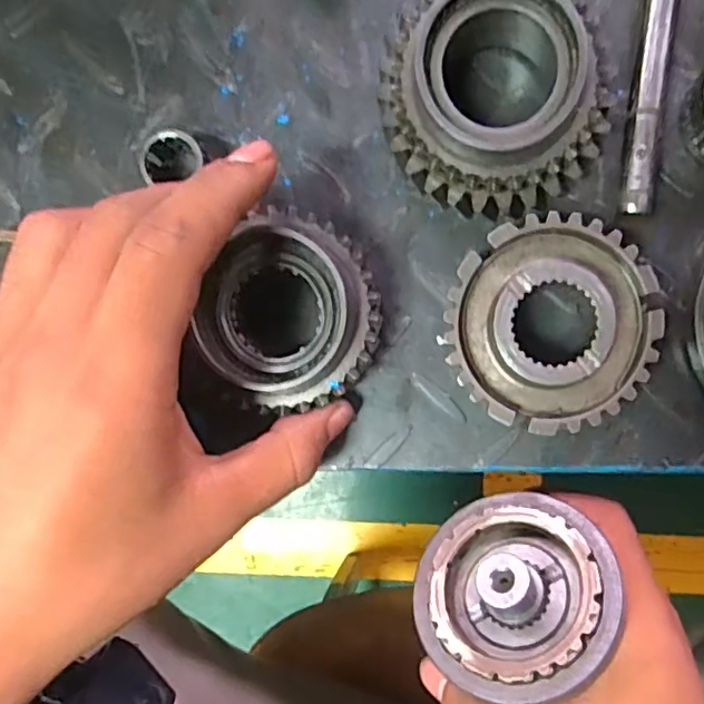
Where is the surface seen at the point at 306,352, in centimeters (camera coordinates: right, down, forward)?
(-1.4, 0.1, 22.0)

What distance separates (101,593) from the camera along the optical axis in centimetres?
17.8

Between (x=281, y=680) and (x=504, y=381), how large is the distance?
29.7 cm

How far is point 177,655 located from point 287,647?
0.614 feet

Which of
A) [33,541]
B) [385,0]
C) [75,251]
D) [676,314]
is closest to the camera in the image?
[33,541]

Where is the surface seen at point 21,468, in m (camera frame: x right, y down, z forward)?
(-0.080, 0.030, 0.171)

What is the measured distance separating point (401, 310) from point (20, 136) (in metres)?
0.15

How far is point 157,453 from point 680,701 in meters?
0.18

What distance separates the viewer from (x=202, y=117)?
251 millimetres

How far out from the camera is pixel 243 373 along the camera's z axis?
0.22 meters

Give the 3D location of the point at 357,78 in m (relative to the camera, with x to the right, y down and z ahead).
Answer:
(0.004, -0.092, 0.243)

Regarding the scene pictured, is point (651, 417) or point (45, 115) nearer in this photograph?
point (651, 417)

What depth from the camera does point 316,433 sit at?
216mm

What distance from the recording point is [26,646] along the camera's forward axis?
0.17 metres

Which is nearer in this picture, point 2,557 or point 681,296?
point 2,557

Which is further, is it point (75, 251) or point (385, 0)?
point (385, 0)

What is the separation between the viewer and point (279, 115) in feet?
0.81

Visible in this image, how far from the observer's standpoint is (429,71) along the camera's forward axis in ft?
0.69

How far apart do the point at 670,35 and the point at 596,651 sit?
19.9 centimetres

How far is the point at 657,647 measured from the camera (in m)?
0.20

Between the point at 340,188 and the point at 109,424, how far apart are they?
11.8cm

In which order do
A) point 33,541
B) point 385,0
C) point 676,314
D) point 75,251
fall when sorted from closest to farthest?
point 33,541
point 75,251
point 676,314
point 385,0

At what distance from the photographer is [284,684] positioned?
0.41 metres
